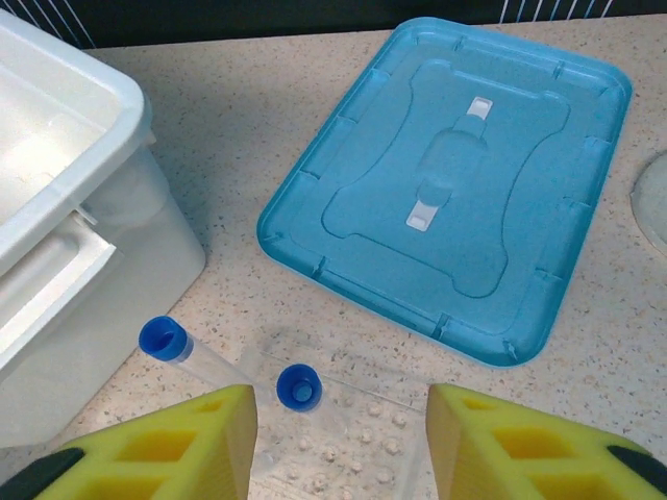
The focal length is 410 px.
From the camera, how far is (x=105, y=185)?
7.97 inches

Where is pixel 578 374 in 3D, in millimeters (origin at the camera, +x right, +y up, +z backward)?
(174, -86, -288)

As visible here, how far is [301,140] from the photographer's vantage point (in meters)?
0.41

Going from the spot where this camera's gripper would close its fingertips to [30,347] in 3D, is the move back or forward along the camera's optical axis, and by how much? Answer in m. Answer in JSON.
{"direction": "forward", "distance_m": 0.082}

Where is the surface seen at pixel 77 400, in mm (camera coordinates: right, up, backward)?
(-183, -104, -287)

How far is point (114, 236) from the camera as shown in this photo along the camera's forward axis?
0.23 meters

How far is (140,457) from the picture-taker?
2.74 inches

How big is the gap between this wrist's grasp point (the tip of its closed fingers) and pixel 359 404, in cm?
21.2

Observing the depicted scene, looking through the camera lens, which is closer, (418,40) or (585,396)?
(585,396)

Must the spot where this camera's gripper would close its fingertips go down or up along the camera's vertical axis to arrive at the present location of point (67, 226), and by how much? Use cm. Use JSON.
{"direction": "up", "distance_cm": 4.8}

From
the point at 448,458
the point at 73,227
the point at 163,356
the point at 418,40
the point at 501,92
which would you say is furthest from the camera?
the point at 418,40

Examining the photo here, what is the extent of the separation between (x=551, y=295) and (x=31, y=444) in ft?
1.33

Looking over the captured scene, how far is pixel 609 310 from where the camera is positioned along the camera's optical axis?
1.003 feet

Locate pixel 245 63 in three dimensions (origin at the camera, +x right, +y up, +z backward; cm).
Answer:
(-10.3, 22.0, -46.6)

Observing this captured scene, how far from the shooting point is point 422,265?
32.9 cm

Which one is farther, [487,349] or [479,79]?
[479,79]

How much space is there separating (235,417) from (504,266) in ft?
0.96

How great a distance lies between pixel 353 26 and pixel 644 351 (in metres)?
0.44

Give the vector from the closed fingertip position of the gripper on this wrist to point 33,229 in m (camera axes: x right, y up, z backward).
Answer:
(-0.131, 0.045, -0.081)

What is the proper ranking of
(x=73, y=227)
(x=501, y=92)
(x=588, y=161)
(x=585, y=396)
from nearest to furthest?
(x=73, y=227), (x=585, y=396), (x=588, y=161), (x=501, y=92)

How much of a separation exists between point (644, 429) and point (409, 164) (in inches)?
10.44

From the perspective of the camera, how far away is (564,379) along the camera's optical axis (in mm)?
287

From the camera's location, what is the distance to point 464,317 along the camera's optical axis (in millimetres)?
307

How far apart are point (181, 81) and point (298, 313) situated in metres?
0.31

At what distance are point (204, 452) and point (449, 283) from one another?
0.28 meters

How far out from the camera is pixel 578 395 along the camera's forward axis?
282 mm

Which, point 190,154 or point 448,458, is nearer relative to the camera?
point 448,458
